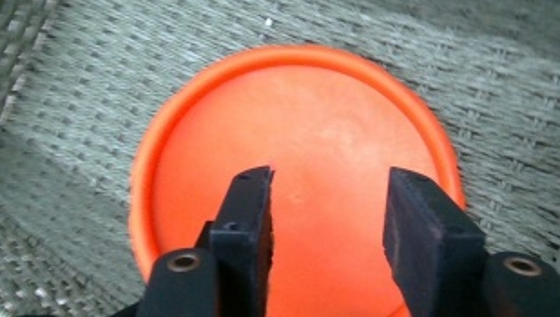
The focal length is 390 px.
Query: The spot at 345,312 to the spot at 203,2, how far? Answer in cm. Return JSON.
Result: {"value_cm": 21.1}
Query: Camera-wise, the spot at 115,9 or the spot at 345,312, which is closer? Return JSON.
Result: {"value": "spot at 345,312"}
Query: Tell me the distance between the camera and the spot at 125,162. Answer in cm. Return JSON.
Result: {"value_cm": 26.6}
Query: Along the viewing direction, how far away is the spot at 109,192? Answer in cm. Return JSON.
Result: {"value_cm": 26.7}
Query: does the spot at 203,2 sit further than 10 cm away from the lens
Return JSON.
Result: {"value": true}
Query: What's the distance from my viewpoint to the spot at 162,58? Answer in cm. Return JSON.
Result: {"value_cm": 27.0}
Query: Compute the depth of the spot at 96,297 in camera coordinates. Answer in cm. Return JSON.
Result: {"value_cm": 24.3}
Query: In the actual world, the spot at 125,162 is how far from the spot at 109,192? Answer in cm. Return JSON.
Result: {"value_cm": 2.4}
